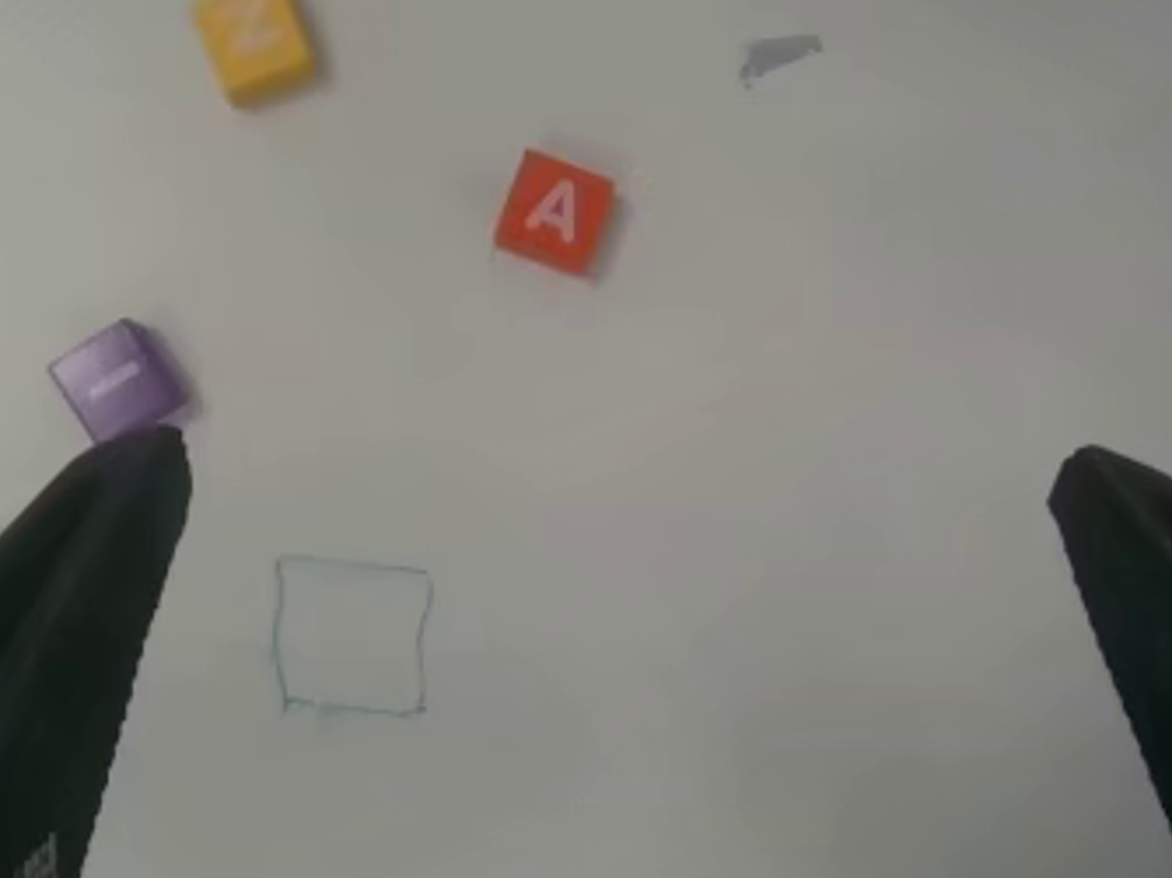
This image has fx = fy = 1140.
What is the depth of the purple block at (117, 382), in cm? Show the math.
Real size: about 3.3 cm
Edges: (74, 410), (163, 355)
Size in the image = sqrt((163 - 74)^2 + (410 - 355)^2) = 105 px
Distance = focal length * real size / size in the image = 1140 * 3.3 / 105 = 35.8 cm
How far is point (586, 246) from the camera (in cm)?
35.4
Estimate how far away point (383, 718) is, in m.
0.373
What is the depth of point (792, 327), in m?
0.373
